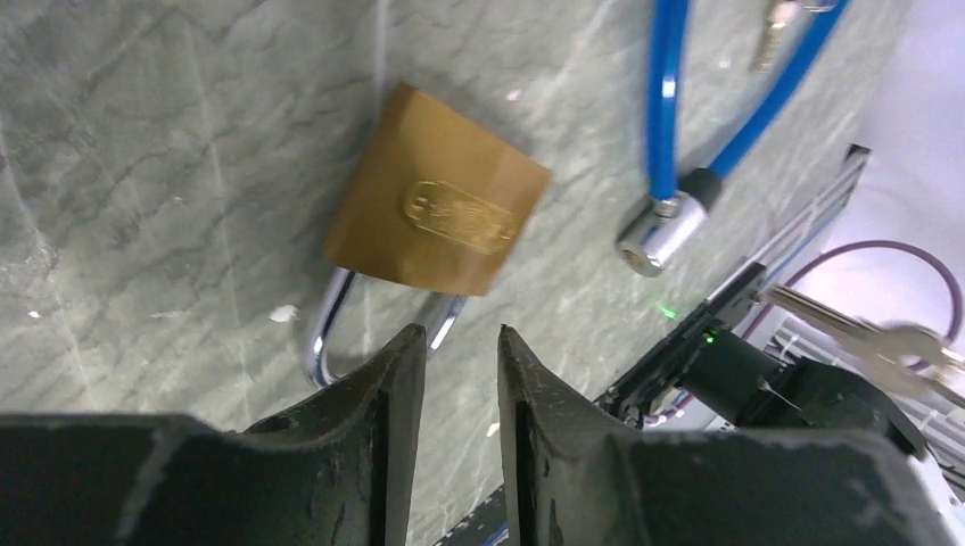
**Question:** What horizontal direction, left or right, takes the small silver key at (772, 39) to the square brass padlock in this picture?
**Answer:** left

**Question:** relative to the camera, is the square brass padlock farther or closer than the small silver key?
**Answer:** closer

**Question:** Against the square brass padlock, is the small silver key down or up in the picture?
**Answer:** up

